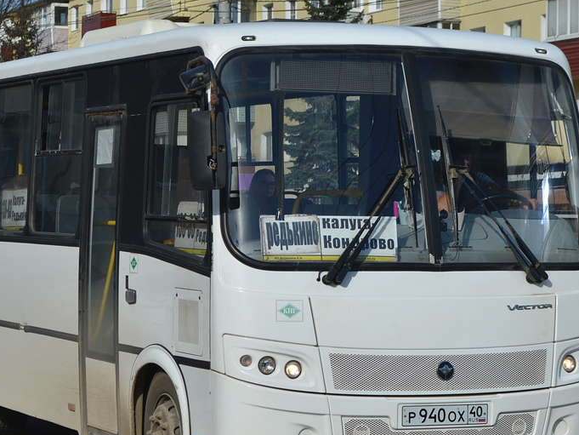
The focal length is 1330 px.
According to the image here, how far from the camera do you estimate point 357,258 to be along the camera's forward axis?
6895 millimetres

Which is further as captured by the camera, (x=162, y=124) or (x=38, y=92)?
(x=38, y=92)

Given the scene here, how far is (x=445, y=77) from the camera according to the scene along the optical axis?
744 centimetres

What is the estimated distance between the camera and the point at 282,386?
674 centimetres

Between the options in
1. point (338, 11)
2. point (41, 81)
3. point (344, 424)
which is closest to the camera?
point (344, 424)

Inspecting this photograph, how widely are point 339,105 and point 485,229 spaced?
104 cm

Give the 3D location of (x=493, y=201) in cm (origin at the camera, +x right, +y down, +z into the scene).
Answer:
(112, -9, 725)

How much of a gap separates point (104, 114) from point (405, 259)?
249 centimetres

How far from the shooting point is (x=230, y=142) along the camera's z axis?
7.04 m

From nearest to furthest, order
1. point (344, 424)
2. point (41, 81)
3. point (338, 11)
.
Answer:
point (344, 424) < point (41, 81) < point (338, 11)

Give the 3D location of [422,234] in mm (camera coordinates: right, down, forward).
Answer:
(710, 90, 7051)

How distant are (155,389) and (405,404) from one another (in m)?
1.57

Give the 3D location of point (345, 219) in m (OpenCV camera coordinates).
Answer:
(0.29, 0.01, 6.97)

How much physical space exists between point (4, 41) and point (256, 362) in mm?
43208

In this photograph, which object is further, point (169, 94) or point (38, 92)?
point (38, 92)

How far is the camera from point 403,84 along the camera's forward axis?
732 centimetres

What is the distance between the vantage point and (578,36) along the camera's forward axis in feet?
147

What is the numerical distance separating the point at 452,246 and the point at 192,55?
179 centimetres

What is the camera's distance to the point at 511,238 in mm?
7229

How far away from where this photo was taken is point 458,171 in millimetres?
7193

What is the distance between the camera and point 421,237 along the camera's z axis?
23.1 feet

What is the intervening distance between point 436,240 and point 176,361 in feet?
5.13
